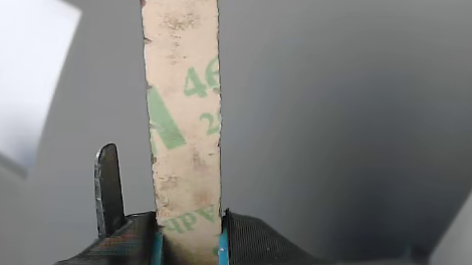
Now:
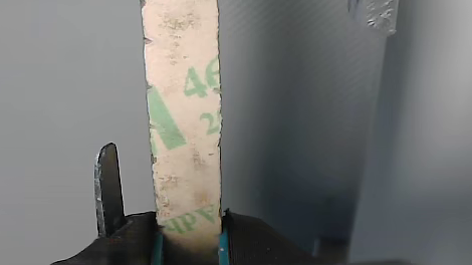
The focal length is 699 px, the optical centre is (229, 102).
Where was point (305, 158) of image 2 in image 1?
[431, 182]
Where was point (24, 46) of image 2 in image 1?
[265, 32]
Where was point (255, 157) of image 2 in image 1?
[398, 171]
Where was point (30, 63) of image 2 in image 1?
[262, 46]
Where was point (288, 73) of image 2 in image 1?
[446, 122]
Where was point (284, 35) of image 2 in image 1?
[454, 97]
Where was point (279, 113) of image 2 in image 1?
[428, 147]
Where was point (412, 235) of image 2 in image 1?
out of view
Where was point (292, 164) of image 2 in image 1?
[420, 184]
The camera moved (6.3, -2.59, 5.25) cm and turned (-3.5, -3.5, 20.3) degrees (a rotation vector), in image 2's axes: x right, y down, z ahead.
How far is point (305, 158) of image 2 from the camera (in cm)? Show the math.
Match in image 1: (431, 182)
Lens distortion: too large to triangulate
Depth by eye ≈ 15.8 cm
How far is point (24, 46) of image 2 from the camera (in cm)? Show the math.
Match in image 1: (265, 32)
Lens distortion: too large to triangulate
Depth by eye ≈ 16.2 cm
